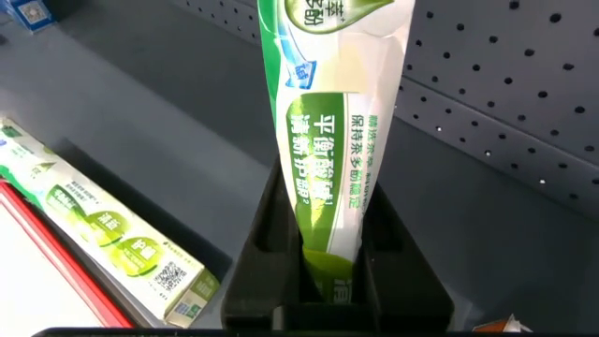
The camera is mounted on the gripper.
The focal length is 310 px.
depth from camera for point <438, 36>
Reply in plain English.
The camera's distance to point <438, 36> comes out to 25.0 cm.
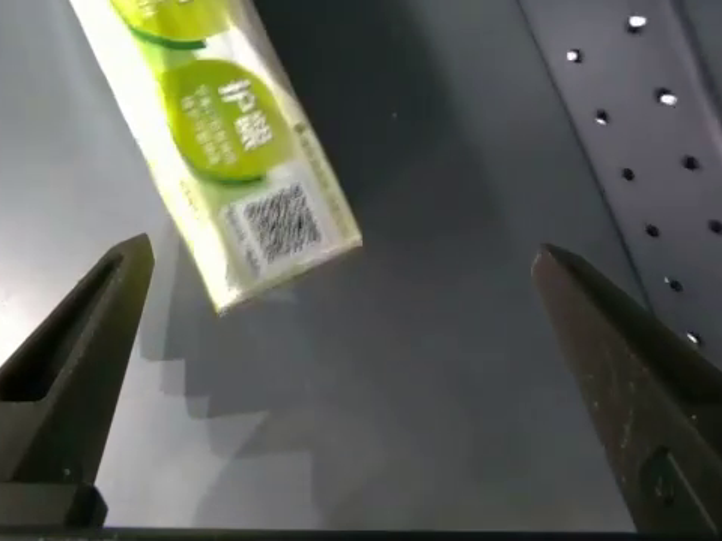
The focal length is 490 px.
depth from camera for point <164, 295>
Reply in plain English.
The camera's distance to point <164, 295> comes out to 17.1 cm.
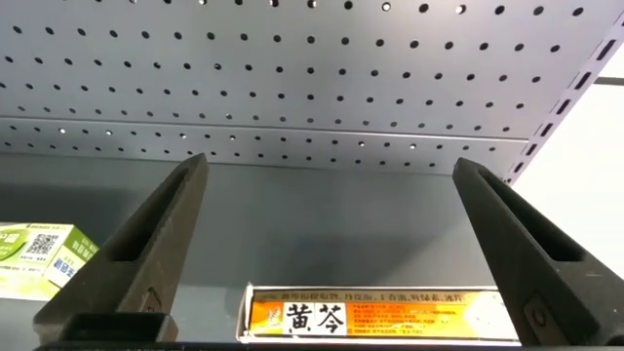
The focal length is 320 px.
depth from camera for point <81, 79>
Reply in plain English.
The camera's distance to point <81, 79> comes out to 28.5 cm.
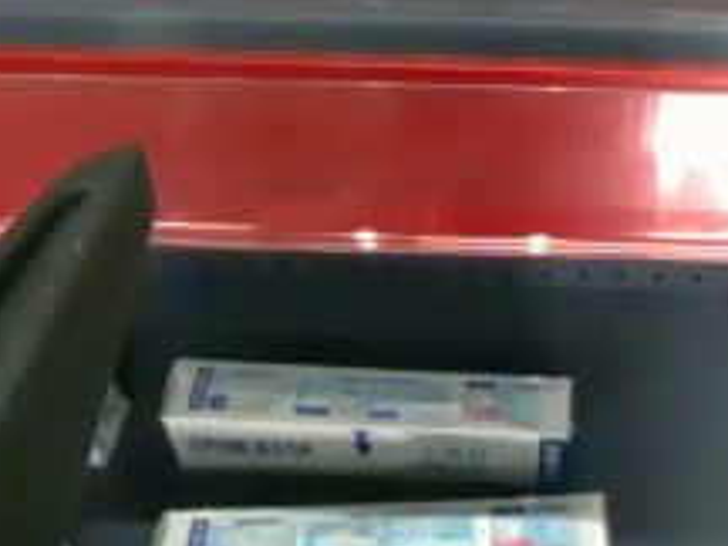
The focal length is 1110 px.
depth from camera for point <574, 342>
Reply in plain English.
The camera's distance to point <574, 342> comes out to 67.8 cm.
